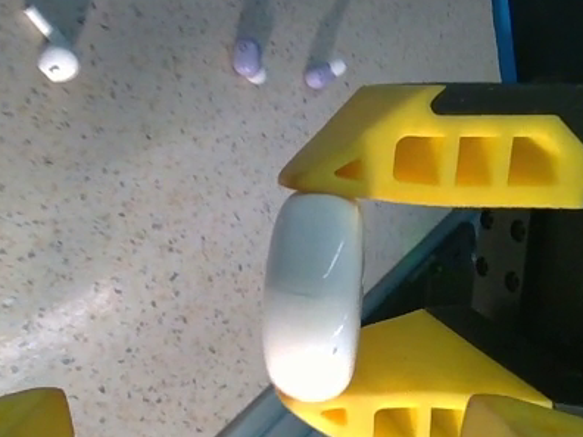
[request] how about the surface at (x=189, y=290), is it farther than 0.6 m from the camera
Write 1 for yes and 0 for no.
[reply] 0
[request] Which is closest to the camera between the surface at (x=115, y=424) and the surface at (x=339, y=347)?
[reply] the surface at (x=339, y=347)
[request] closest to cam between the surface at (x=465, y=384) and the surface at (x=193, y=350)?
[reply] the surface at (x=465, y=384)
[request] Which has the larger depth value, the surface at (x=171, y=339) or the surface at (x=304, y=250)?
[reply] the surface at (x=171, y=339)
